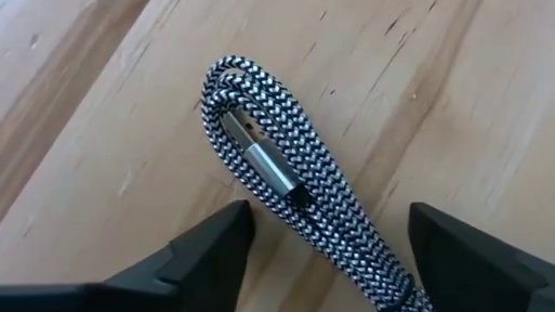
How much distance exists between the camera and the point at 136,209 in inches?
4.57

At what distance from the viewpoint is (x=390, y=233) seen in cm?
11.1

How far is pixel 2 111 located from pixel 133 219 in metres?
0.06

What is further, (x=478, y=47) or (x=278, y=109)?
(x=478, y=47)

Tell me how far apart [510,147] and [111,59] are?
0.449 ft

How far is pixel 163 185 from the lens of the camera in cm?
11.6

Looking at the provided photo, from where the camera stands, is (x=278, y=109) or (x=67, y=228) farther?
(x=67, y=228)

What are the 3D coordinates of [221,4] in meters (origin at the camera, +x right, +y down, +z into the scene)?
(-0.019, -0.051, 0.121)

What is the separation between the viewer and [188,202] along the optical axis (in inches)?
4.55

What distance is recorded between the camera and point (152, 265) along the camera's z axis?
0.07 meters

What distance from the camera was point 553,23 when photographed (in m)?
0.11

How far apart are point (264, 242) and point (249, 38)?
6.7 cm

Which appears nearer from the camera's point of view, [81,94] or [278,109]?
[278,109]

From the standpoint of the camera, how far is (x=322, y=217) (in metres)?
0.09

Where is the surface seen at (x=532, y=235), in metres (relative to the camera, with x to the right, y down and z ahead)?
(0.085, 0.026, 0.109)

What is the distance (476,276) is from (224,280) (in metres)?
0.06

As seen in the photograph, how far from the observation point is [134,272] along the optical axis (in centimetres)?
6.5

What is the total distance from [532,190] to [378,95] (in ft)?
0.20

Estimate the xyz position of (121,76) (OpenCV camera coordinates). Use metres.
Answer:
(-0.051, -0.026, 0.120)

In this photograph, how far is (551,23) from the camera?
0.375ft

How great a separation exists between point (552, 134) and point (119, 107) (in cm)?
14.6
